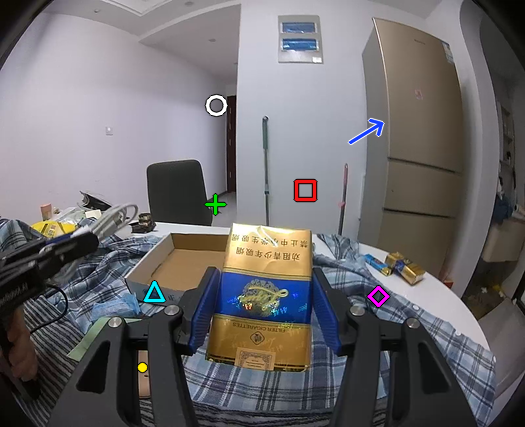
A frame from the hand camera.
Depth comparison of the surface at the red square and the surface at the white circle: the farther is the surface at the white circle.
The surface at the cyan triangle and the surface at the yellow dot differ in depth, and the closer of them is the surface at the yellow dot.
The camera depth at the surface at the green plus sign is 3.577 metres.
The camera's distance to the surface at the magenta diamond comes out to 0.223 metres.
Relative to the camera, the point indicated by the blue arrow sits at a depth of 0.840 metres.
